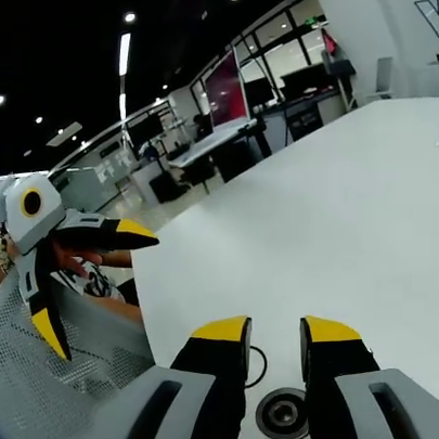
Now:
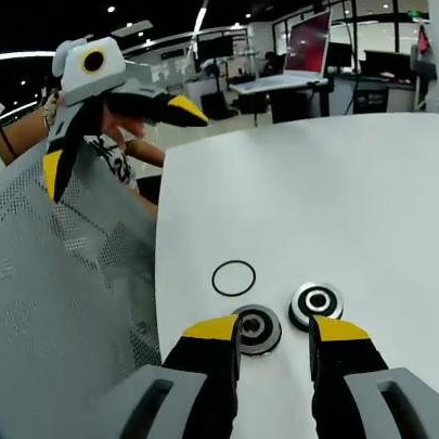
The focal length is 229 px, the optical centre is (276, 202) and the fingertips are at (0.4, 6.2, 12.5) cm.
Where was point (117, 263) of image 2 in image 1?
[128, 379]
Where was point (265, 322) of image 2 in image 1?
[296, 406]
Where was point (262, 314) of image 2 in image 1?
[291, 397]
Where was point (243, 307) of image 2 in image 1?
[267, 396]
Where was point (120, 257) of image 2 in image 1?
[129, 376]
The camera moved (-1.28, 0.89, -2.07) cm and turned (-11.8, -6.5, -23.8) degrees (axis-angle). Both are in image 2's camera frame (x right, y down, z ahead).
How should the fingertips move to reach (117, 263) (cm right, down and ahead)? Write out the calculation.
Match in image 1: (128, 379)
Lens distortion: too large to triangulate
Estimated depth ~ 19.6 cm
Right of the camera ~ -16.9 cm
Down from the camera ~ 6.5 cm
From the fingertips = (right, down, depth) - fingertips = (-16.9, 6.5, 19.6) - (0.4, 6.2, 12.5) = (-17.3, 0.3, 7.1) cm
Would the fingertips close on that exact spot? no
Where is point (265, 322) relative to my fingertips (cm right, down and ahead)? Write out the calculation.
Match in image 1: (296, 406)
Lens distortion: too large to triangulate
Estimated depth ~ 15.4 cm
Right of the camera ~ -0.8 cm
Down from the camera ~ 8.9 cm
From the fingertips = (right, down, depth) - fingertips = (-0.8, 8.9, 15.4) - (0.4, 6.2, 12.5) = (-1.2, 2.7, 2.9) cm
Would the fingertips close on that exact spot? no
